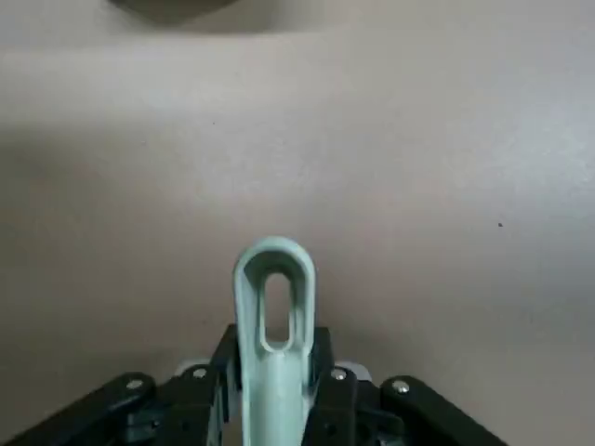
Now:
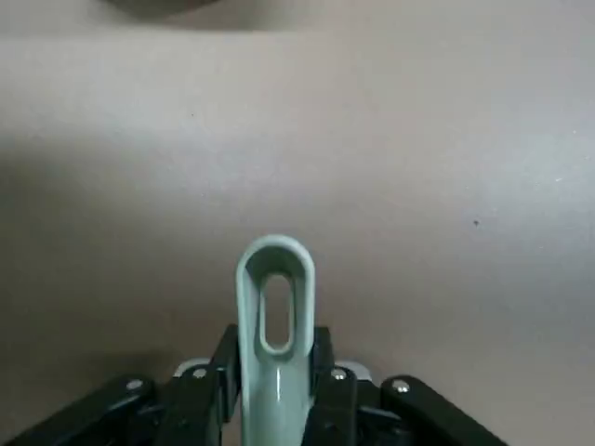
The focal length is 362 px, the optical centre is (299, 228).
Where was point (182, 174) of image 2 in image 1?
[195, 176]
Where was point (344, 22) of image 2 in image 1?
[355, 23]
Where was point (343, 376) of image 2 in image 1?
on the gripper
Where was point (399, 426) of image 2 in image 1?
on the gripper
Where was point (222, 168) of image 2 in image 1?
[233, 171]
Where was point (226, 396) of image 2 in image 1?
on the gripper
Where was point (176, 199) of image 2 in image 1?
[189, 201]
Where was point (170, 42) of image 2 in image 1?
[184, 45]
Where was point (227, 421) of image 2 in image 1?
on the gripper
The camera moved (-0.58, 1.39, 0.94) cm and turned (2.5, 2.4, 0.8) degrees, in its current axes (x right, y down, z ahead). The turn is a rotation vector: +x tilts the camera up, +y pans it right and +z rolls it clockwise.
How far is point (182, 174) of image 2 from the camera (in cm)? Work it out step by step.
In image 1: (195, 176)
Lens distortion: small
With the camera's turn undone = (195, 176) rotated by (-2.5, -2.4, -0.8) degrees = (178, 193)
Parallax in y = 193 - 174 = 19 px
Pixels from centre = 193 - 228 = -35 px
Depth = (focal length · move down - pixels from centre · move ahead) / parallax = (362 · 1.39 - (-35) · 0.94) / 19 = (503.18 - (-32.9)) / 19 = 536.08 / 19 = 28.2 cm
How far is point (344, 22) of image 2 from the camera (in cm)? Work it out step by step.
In image 1: (355, 23)
Lens distortion: small
With the camera's turn undone = (355, 23) rotated by (-2.5, -2.4, -0.8) degrees = (336, 44)
Parallax in y = 44 - 22 = 22 px
Pixels from centre = 44 - 228 = -184 px
Depth = (focal length · move down - pixels from centre · move ahead) / parallax = (362 · 1.39 - (-184) · 0.94) / 22 = (503.18 - (-172.96)) / 22 = 676.14 / 22 = 30.7 cm
